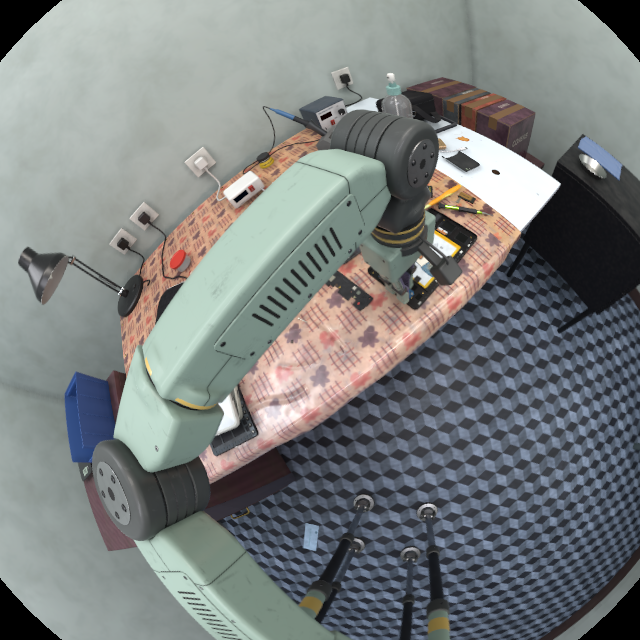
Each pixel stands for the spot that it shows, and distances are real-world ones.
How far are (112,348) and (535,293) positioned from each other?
223.9cm

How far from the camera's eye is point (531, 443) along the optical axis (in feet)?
2.436

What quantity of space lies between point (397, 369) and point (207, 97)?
4.315 ft

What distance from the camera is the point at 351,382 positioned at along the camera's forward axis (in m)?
0.393

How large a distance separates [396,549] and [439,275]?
1.270 metres

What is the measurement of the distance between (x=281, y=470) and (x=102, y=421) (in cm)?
82.2

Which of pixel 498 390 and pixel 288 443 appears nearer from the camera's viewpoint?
pixel 498 390

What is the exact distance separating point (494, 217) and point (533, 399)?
95.2 cm

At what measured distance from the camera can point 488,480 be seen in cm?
76.4

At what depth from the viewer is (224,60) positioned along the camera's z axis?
1.373 feet

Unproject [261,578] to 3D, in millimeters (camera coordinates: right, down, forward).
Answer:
(-52, 231, 130)

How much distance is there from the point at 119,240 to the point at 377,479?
1443 mm

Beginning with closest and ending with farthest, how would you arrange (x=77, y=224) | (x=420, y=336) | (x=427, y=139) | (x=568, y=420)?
(x=427, y=139), (x=420, y=336), (x=77, y=224), (x=568, y=420)

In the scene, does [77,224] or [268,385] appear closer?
[268,385]

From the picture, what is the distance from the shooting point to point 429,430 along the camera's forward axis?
948 mm

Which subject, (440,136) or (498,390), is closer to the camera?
(440,136)

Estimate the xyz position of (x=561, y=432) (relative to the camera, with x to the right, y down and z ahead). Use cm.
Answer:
(115.5, 53.8, 68.9)

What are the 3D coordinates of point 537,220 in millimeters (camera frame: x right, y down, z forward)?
(841, -385, 641)

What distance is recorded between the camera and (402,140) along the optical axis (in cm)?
12.5

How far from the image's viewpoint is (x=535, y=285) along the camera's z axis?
3.155 ft

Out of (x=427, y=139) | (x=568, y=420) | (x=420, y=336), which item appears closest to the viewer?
(x=427, y=139)

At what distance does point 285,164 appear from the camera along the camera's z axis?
673 millimetres

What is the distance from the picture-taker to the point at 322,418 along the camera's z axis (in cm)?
40.8
